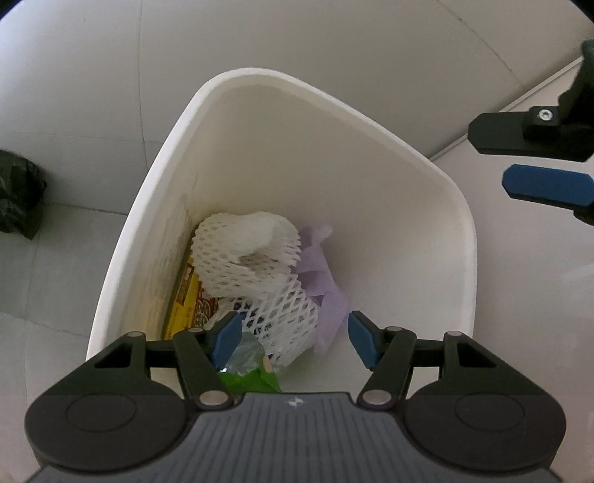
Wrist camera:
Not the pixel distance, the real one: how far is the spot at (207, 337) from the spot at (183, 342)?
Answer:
0.5 inches
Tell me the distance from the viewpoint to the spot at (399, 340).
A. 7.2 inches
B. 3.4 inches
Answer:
B
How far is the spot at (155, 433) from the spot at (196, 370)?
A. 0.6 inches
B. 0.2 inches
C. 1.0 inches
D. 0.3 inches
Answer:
C
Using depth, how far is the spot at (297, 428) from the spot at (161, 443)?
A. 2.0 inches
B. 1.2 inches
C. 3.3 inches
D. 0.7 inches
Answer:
B
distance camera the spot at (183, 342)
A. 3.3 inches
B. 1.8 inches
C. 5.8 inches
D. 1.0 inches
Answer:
A
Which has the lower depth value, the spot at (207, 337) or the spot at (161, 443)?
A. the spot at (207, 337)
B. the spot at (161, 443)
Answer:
B
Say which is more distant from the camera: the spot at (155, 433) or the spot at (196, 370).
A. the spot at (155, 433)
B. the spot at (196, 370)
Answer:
B
